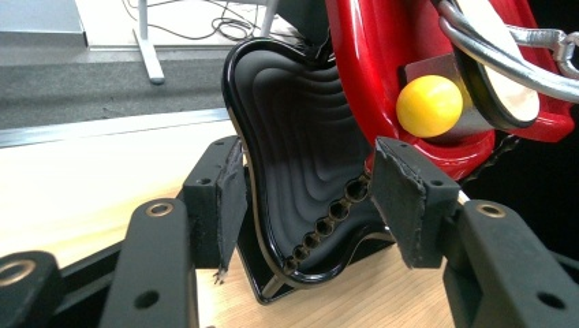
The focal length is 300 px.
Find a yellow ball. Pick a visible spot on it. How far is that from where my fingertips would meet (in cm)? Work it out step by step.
Where the fingertips would meet: pixel (315, 169), depth ≈ 11.2 cm
Yellow ball: pixel (429, 104), depth ≈ 14.5 cm
Ahead = object depth − fingertip depth = 14.5 − 11.2 = 3.3 cm
Right of the fingertips ≈ 5.9 cm
Down from the fingertips ≈ -3.1 cm
Total distance = √(ahead² + right² + down²) = √(3.3² + 5.9² + (-3.1)²) = 7.4 cm
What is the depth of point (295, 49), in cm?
39.2
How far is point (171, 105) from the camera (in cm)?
142.1
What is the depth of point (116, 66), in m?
1.460
